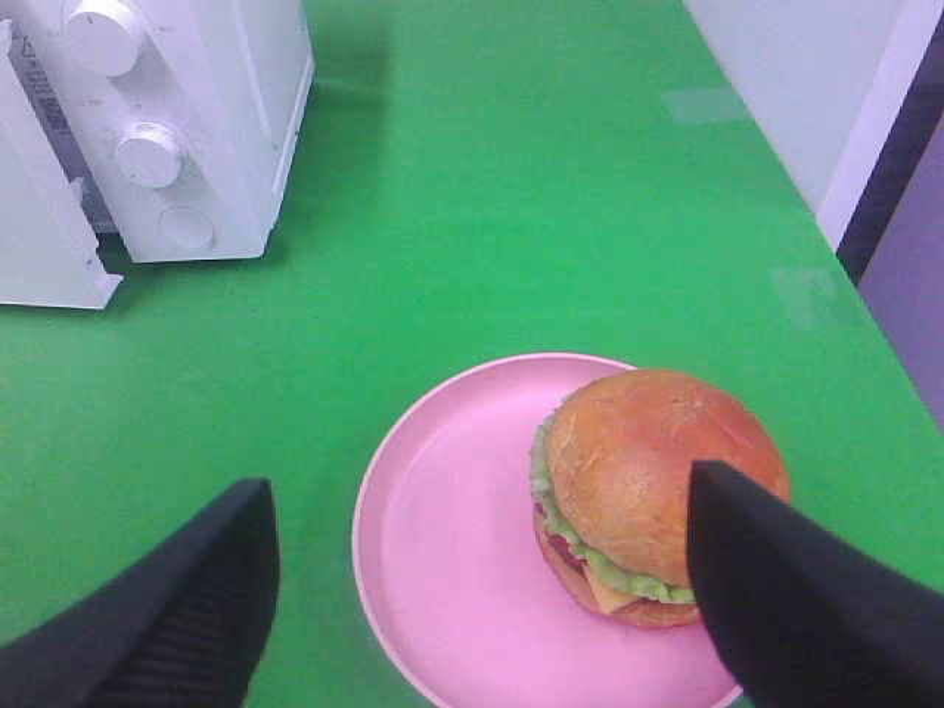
Question: Please find the distance between the burger at 614,453 and the gripper's fingertips. Give it in inches.
Answer: 8.1

Question: Please find the distance between the pink plate at 466,608 and the gripper's fingertips. Give it in inches.
Answer: 10.6

Question: Please find the distance between the round button at 149,154 and the gripper's fingertips. Give it in inches.
Answer: 15.5

